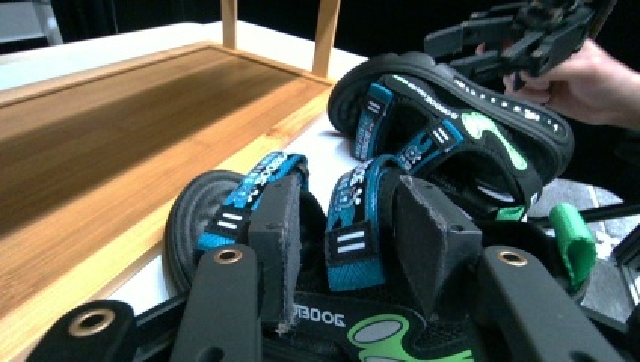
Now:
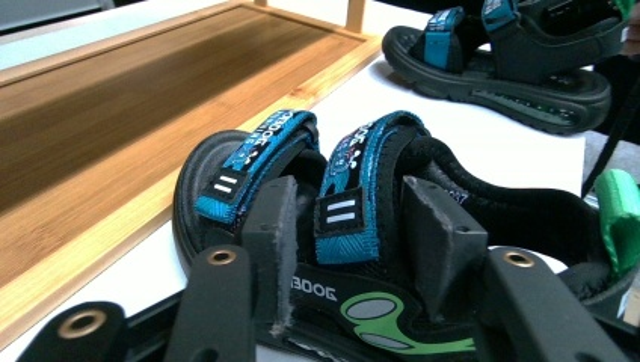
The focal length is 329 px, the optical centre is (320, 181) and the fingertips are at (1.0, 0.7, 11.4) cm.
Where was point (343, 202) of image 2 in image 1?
[352, 234]
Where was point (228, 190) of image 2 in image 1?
[233, 227]
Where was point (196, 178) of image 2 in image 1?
[188, 217]
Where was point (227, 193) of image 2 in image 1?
[232, 229]
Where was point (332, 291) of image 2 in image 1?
[341, 318]
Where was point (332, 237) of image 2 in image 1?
[344, 265]
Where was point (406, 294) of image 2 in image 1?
[412, 313]
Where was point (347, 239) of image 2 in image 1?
[359, 266]
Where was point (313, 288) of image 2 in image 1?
[321, 316]
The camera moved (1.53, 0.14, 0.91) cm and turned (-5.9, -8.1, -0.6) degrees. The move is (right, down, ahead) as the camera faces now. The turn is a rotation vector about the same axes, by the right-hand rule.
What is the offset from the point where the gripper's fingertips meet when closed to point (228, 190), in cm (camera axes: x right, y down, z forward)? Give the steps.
Match in image 1: (233, 227)
Lens distortion: small
Without the rotation = (233, 227) rotated by (5.9, 8.1, 0.6) degrees = (282, 191)
Parallax in x = 282 - 228 = 54 px
Pixels from centre = 282 - 320 = -38 px
Depth = (focal length × move right - pixels from centre × move ahead) / parallax = (329 × 1.53 - (-38) × 0.91) / 54 = (503.37 - (-34.58)) / 54 = 537.95 / 54 = 10.0 cm
Right of the camera = (x - centre x) × depth / focal length = (228 - 320) × 10.0 / 329 = -2.8 cm
Down from the camera = (y - centre y) × depth / focal length = (190 - 181) × 10.0 / 329 = 0.3 cm
Offset = (right, down, depth) - fingertips = (-2.8, 0.3, 10.0) - (1.0, 0.7, 11.4) = (-3.8, -0.4, -1.4) cm
Between the fingers? maybe
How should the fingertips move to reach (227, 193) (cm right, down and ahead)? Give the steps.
Match in image 1: (232, 229)
Lens distortion: small
Without the rotation = (232, 229) rotated by (5.9, 8.1, 0.6) degrees = (281, 193)
Parallax in x = 281 - 227 = 54 px
Pixels from centre = 281 - 320 = -39 px
Depth = (focal length × move right - pixels from centre × move ahead) / parallax = (329 × 1.53 - (-39) × 0.91) / 54 = (503.37 - (-35.49)) / 54 = 538.86 / 54 = 10.0 cm
Right of the camera = (x - centre x) × depth / focal length = (227 - 320) × 10.0 / 329 = -2.8 cm
Down from the camera = (y - centre y) × depth / focal length = (193 - 181) × 10.0 / 329 = 0.4 cm
Offset = (right, down, depth) - fingertips = (-2.8, 0.4, 10.0) - (1.0, 0.7, 11.4) = (-3.8, -0.3, -1.4) cm
Between the fingers? maybe
